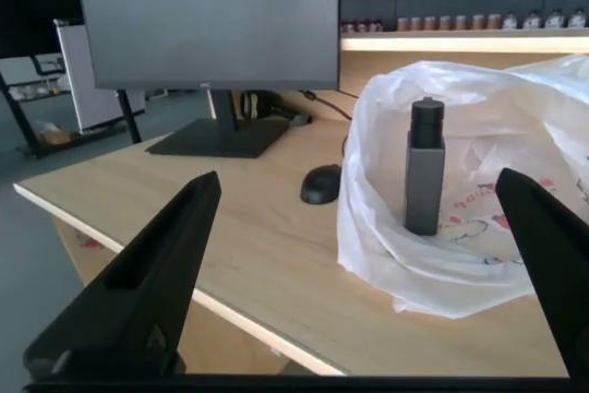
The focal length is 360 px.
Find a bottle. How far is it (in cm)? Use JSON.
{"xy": [424, 169], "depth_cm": 35.1}
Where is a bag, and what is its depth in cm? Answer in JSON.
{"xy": [467, 269], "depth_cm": 31.2}
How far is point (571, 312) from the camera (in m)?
0.086
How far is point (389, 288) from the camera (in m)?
0.298
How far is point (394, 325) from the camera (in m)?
0.291
